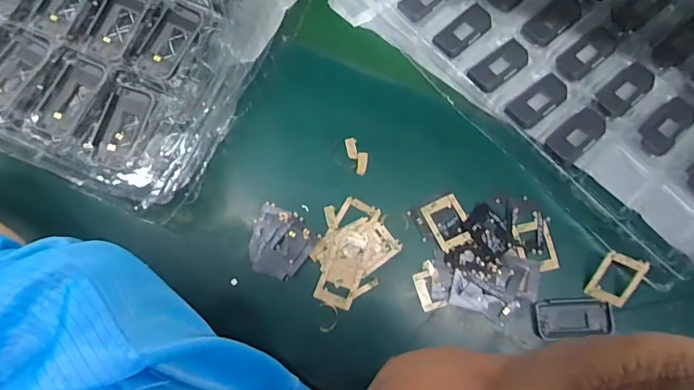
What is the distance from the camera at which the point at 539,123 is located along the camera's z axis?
486 mm

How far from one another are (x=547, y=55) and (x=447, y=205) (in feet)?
0.72

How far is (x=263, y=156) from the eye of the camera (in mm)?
505

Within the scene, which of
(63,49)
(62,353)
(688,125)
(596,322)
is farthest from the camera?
(688,125)

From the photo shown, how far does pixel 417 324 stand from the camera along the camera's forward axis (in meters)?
0.46

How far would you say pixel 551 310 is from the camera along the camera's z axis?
1.485 feet

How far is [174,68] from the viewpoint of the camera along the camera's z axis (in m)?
0.41

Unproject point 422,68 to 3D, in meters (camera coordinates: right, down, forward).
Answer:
(0.089, -0.150, 0.521)

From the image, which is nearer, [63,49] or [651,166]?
[63,49]

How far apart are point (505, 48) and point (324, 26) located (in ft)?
0.71

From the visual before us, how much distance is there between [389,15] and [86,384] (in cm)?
46.7

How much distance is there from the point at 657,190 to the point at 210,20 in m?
0.49

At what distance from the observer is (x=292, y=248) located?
463 millimetres

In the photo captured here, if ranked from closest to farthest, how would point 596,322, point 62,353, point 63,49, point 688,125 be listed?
point 62,353 < point 63,49 < point 596,322 < point 688,125

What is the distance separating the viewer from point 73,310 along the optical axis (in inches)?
9.46

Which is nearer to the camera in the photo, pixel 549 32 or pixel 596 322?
pixel 596 322

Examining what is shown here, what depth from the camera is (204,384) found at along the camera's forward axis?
315 millimetres

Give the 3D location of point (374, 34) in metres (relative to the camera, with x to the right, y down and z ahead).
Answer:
(0.033, -0.192, 0.529)

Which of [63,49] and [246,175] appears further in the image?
[246,175]

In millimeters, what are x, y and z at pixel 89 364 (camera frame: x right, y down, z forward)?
(-137, 90, 234)

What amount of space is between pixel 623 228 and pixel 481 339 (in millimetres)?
182

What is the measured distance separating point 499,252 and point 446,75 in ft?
0.69

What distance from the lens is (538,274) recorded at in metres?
0.46
